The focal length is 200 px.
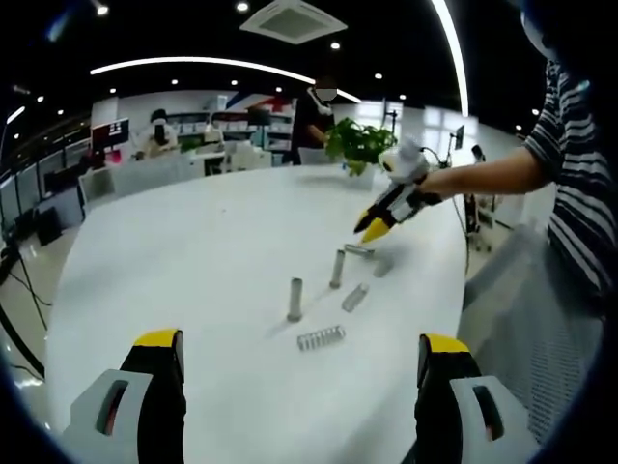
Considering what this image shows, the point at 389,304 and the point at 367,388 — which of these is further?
the point at 389,304

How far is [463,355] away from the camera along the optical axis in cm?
6.6

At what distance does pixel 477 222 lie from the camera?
92.02 inches

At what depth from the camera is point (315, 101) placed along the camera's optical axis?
50.71 inches

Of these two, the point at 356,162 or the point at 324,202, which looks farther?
the point at 356,162

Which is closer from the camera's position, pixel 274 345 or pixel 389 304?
pixel 274 345

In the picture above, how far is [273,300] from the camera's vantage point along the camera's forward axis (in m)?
0.260

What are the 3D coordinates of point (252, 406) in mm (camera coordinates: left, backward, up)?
(47, -131, -146)

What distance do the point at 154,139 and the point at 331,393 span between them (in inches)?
98.75

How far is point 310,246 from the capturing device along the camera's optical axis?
39.4 cm

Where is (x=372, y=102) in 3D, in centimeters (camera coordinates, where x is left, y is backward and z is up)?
(-162.6, -407.6, 337.9)

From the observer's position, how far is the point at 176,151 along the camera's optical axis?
1814mm

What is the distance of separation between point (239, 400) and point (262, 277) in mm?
186

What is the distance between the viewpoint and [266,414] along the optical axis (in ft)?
0.414

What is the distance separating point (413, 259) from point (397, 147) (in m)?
0.220

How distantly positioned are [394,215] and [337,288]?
15.1 centimetres

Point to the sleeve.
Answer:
[545, 138]

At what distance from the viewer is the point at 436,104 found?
3109 mm
